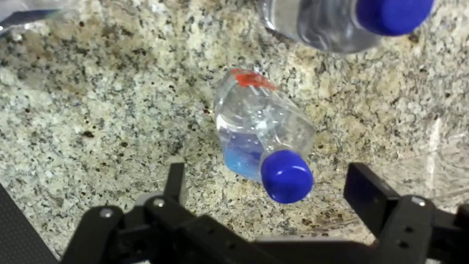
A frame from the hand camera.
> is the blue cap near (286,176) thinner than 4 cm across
Yes.
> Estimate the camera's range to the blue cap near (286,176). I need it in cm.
17.8 cm.
